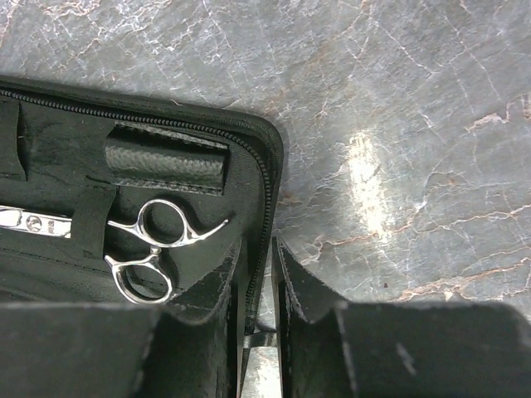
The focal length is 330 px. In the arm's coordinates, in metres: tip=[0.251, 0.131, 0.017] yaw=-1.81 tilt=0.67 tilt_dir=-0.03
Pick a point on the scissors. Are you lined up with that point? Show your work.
Scissors: pixel (15, 219)
Going straight down, the gripper lands at: (260, 243)
Offset right in the picture ~ -0.124 m
Offset up in the picture ~ 0.009 m
Picture right, in the arm's axes = (cos(yaw), sin(yaw)) = (cos(-1.81), sin(-1.81)) = (-0.237, -0.972)
Picture up, in the arm's axes = (-sin(yaw), cos(yaw)) = (0.972, -0.237)
Move = offset right * picture right + offset up * picture up = -0.124 * (-0.237, -0.972) + 0.009 * (0.972, -0.237) = (0.038, 0.118) m
Goal = tip + move = (0.251, 0.131) + (0.038, 0.118) = (0.289, 0.249) m
Distance to move = sqrt(0.038**2 + 0.118**2) = 0.124 m
Lined up (within 0.02 m)? 0.124 >= 0.02, so no
